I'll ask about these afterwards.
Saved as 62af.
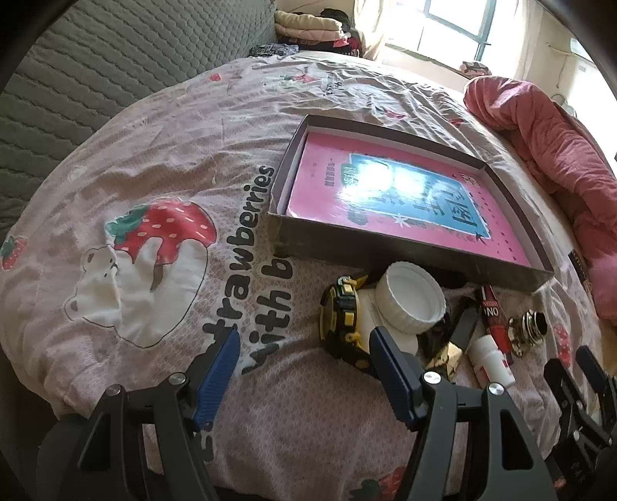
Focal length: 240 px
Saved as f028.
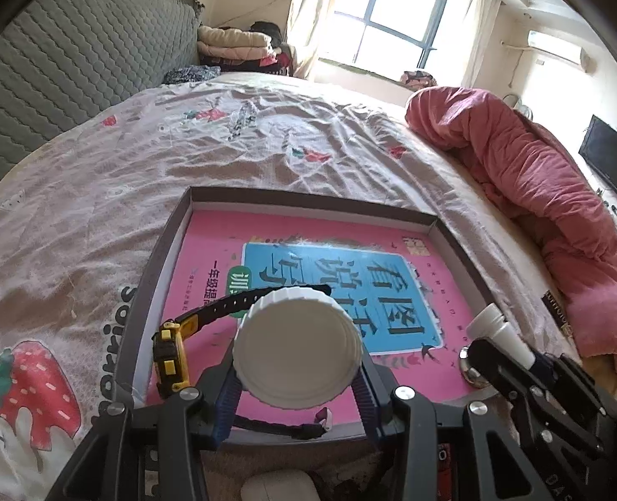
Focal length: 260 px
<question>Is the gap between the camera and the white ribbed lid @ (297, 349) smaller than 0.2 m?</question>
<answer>yes</answer>
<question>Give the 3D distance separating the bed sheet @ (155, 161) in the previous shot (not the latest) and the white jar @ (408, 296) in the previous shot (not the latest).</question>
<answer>about 0.303 m</answer>
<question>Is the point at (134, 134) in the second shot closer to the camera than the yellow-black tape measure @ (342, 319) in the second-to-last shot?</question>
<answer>no</answer>
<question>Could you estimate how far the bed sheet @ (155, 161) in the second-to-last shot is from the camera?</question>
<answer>about 0.223 m</answer>
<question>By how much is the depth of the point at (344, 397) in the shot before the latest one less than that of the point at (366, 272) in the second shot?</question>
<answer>0.111 m</answer>
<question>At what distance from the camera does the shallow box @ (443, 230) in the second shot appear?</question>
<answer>about 0.296 m</answer>
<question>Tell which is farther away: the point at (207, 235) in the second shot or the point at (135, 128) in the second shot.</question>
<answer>the point at (135, 128) in the second shot</answer>
